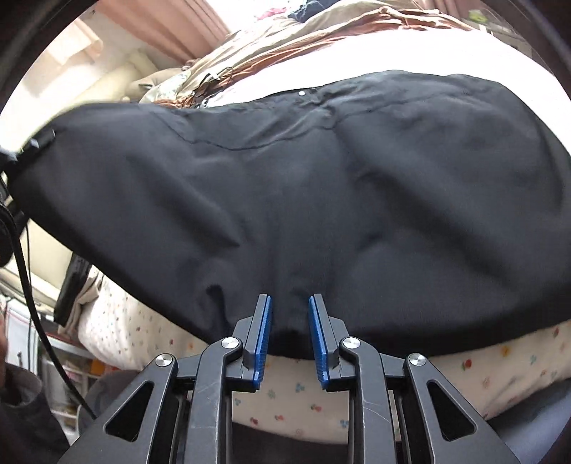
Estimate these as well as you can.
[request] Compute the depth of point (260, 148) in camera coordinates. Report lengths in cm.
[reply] Depth: 20 cm.
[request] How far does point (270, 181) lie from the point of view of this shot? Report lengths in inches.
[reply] Looks like 7 in.
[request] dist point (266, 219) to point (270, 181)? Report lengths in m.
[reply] Around 0.04 m, point to point.
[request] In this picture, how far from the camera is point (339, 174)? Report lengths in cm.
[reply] 16 cm, roughly.
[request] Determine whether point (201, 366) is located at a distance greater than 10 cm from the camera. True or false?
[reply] False
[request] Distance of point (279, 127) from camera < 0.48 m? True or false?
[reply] True
